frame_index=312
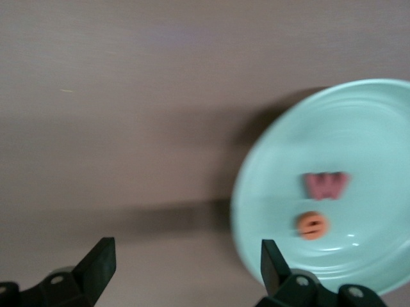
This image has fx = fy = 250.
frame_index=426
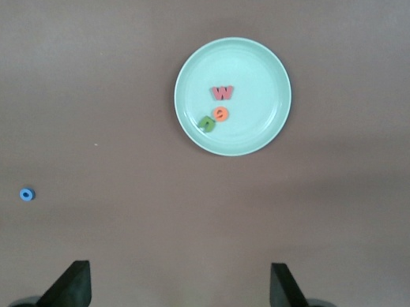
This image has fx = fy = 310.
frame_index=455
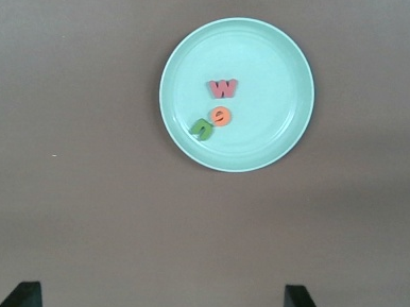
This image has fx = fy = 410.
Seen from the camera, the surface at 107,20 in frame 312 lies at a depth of 17.2cm.
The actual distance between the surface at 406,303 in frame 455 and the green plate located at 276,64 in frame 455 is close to 41.0cm.
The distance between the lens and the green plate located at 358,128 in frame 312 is 20.1cm.
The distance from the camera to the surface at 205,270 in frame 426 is 63.3cm.
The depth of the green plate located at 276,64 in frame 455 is 53.7cm.
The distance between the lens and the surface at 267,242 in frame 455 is 60.3cm.
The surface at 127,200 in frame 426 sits 59.8cm from the camera.
